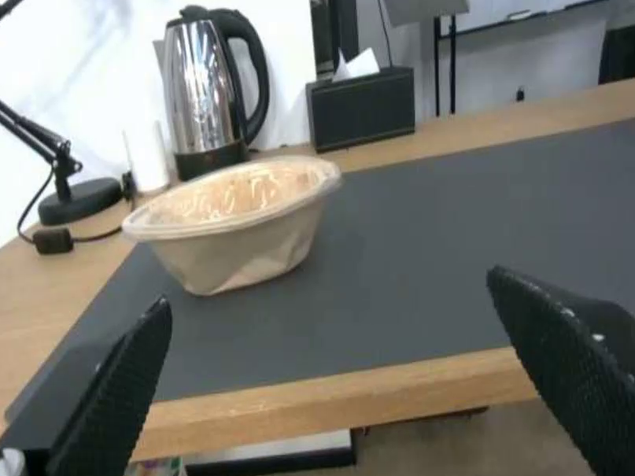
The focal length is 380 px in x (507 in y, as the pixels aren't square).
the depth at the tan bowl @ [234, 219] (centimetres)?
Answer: That's 30.0 cm.
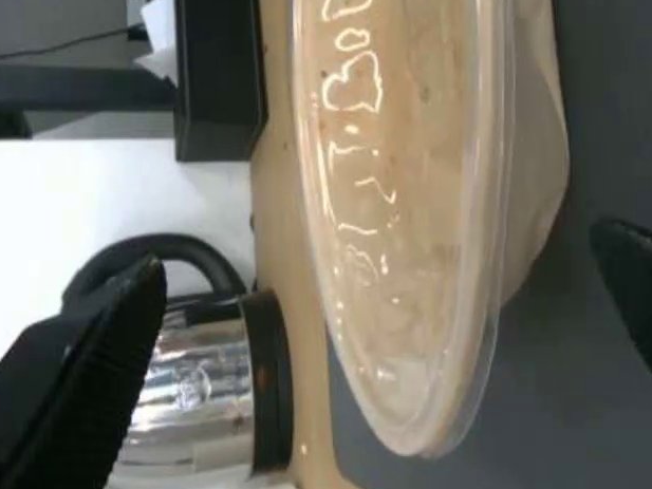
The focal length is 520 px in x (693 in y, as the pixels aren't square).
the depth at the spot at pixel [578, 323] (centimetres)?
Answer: That's 18.4 cm.
